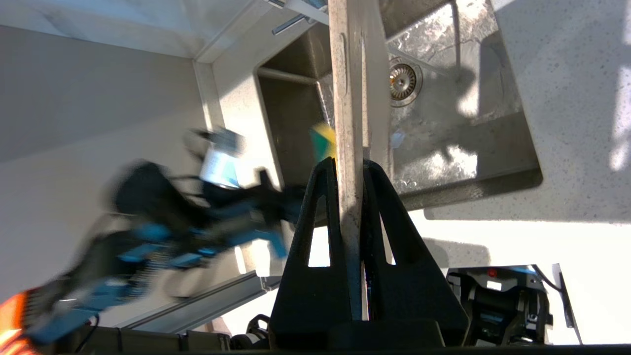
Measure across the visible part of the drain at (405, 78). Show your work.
True size ~ 9.5 cm
Opposite edges: (405, 63), (405, 104)
Size in the image = 104 - 63 = 41 px
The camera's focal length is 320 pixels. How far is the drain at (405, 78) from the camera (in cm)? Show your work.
Distance = focal length * true size / size in the image = 320 * 9.5 / 41 = 74.1 cm
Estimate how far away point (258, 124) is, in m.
0.772
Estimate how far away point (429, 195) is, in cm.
64.5
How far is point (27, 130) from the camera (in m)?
0.582
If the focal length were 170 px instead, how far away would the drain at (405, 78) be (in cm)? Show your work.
Distance = focal length * true size / size in the image = 170 * 9.5 / 41 = 39.4 cm
